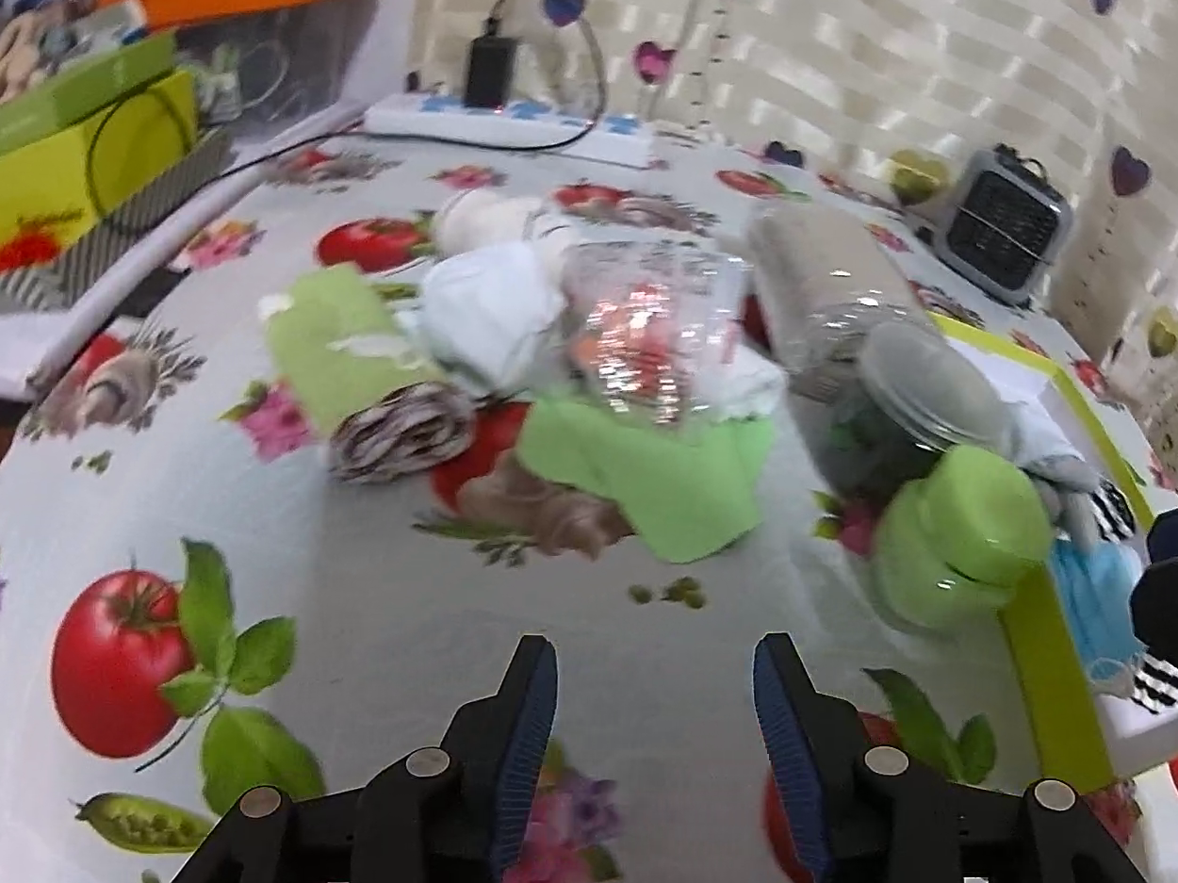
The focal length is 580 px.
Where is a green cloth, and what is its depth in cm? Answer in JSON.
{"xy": [652, 468], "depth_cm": 21.7}
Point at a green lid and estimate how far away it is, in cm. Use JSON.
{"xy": [963, 543], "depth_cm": 16.6}
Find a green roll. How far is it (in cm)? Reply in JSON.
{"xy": [326, 336], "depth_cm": 18.5}
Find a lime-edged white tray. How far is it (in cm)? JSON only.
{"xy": [1043, 656], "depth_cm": 18.8}
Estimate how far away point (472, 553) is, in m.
0.182
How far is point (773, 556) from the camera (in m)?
0.211
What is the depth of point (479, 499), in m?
0.195
